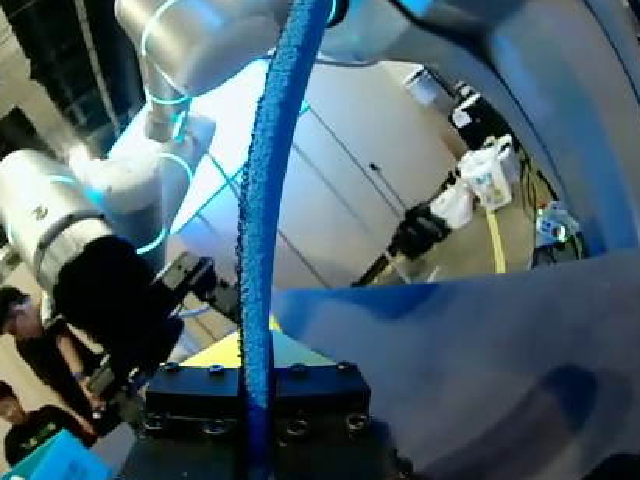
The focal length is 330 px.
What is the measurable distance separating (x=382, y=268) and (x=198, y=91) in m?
2.300

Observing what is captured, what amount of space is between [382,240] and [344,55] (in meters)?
2.068

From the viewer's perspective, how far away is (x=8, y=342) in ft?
5.595

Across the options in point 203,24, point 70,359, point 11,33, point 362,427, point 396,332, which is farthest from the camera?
point 11,33

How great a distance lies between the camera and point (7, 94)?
2.476 m

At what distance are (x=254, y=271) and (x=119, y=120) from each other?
624.1cm

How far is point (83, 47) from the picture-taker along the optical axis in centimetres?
324.3

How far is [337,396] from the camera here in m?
0.077

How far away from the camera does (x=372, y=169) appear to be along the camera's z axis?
8.164ft

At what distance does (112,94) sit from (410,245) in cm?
515.4

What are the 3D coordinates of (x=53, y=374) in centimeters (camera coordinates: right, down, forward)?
(-119.2, 69.0, 107.6)

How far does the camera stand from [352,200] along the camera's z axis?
2.452 m

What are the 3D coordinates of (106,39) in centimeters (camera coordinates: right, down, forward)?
(-306.3, -296.1, 344.5)

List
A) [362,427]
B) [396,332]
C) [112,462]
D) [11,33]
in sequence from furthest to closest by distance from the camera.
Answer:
[11,33] > [112,462] > [396,332] > [362,427]

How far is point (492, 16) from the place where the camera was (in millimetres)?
329

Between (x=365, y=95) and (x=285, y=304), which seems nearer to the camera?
(x=285, y=304)

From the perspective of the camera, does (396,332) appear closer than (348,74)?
Yes

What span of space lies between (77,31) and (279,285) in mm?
4474

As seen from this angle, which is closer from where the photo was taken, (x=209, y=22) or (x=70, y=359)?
(x=209, y=22)

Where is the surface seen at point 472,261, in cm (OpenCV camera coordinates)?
(87.1, 13.4, 173.1)

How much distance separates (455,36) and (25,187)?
0.606m

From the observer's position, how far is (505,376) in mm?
223

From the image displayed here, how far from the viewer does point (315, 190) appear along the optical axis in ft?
7.652
